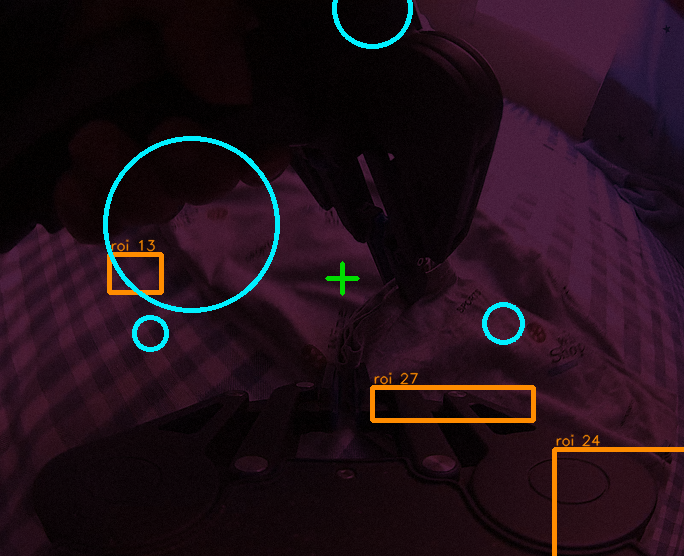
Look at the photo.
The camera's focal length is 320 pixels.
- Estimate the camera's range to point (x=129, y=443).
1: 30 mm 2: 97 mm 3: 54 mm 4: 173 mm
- 3: 54 mm
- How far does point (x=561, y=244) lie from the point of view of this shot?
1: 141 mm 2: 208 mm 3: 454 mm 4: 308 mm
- 4: 308 mm
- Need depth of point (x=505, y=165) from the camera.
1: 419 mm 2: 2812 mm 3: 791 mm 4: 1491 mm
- 1: 419 mm
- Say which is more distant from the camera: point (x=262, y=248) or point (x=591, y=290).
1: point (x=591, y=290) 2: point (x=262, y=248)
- 1: point (x=591, y=290)
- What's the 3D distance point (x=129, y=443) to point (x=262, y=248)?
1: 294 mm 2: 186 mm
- 2: 186 mm
